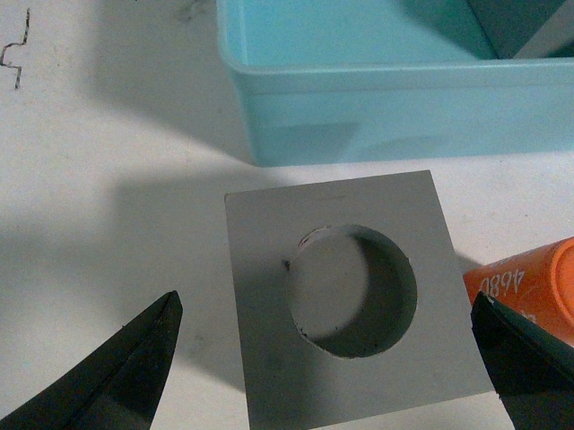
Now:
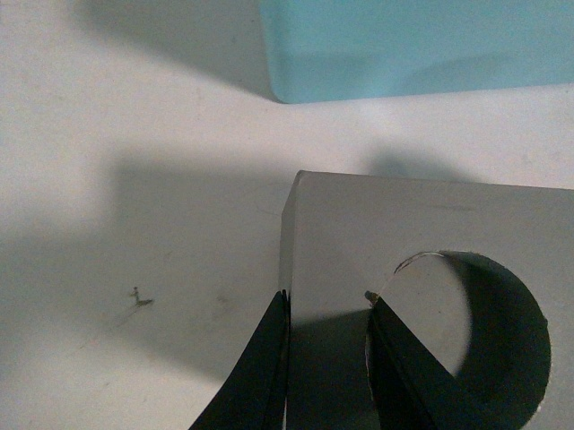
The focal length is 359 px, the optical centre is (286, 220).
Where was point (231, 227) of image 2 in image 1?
[210, 274]
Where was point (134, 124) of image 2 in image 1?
[130, 181]
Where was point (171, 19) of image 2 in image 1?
[167, 91]
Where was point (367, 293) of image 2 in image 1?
moved
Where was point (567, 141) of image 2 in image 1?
[502, 204]
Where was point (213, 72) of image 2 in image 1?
[201, 137]
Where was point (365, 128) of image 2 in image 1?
hidden
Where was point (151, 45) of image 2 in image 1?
[148, 112]
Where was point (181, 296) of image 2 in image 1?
hidden
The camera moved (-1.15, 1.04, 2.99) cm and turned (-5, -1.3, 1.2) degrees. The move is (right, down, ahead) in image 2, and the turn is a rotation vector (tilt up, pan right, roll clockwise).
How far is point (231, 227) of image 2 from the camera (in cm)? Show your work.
Match in image 1: (210, 274)
Lens distortion: small
Without the rotation = (210, 274) rotated by (5, 1.3, -1.2) degrees = (220, 244)
Disparity in y = 244 − 227 = 17 px
Pixels from centre = 244 − 220 = 24 px
Depth = (focal length × move down − pixels from centre × move ahead) / disparity = (359 × 1.04 − 24 × 2.99) / 17 = (373.36 − 71.76) / 17 = 301.6 / 17 = 17.7 cm
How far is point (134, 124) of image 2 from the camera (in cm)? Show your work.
Match in image 1: (130, 181)
Lens distortion: small
Without the rotation = (130, 181) rotated by (5, 1.3, -1.2) degrees = (137, 153)
Disparity in y = 153 − 124 = 29 px
Pixels from centre = 153 − 220 = -67 px
Depth = (focal length × move down − pixels from centre × move ahead) / disparity = (359 × 1.04 − (-67) × 2.99) / 29 = (373.36 − (-200.33)) / 29 = 573.69 / 29 = 19.8 cm
